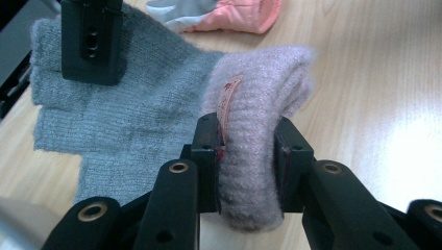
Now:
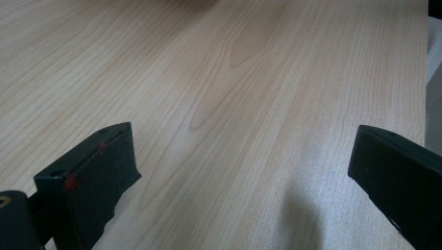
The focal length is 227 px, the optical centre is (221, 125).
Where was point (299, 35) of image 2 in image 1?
[349, 64]
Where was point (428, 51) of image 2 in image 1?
out of view
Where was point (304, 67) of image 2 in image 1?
[360, 94]
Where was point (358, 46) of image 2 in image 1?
[406, 59]
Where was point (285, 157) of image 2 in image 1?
[361, 177]
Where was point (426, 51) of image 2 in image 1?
out of view
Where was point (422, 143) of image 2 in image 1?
out of view
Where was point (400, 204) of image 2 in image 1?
on the gripper
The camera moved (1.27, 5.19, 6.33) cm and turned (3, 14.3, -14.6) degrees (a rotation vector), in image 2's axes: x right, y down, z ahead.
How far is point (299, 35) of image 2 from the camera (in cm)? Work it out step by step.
In image 1: (349, 64)
Lens distortion: small
Corrected for the turn = (349, 64) rotated by (-3, -14.3, 14.6) degrees = (290, 106)
Disparity in y = 106 - 35 = 71 px
Pixels from centre = 106 - 125 = -19 px
Depth = (focal length * move down - pixels from centre * move ahead) / disparity = (227 * 5.19 - (-19) * 6.33) / 71 = (1178.13 - (-120.27)) / 71 = 1298.4 / 71 = 18.3 cm
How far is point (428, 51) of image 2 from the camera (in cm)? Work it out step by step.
In image 1: out of view, so can't triangulate
Estimated depth ≈ 17.5 cm
